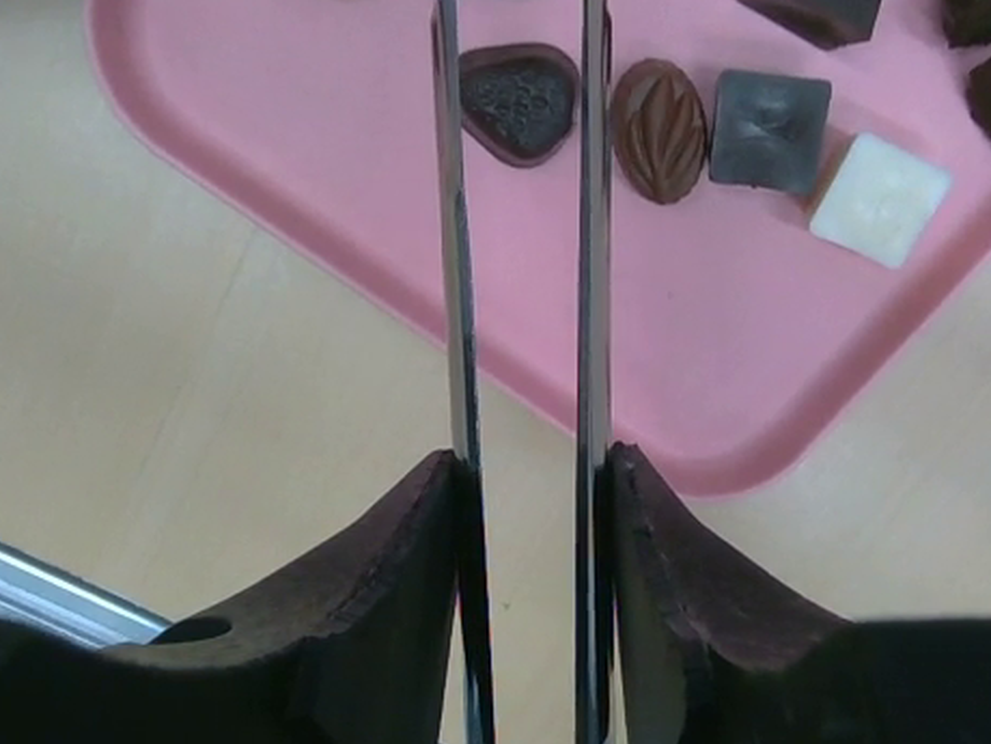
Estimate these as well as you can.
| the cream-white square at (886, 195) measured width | 1 inch |
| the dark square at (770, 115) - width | 1 inch |
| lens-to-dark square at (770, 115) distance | 8 inches |
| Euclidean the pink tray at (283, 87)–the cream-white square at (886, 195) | 6 inches |
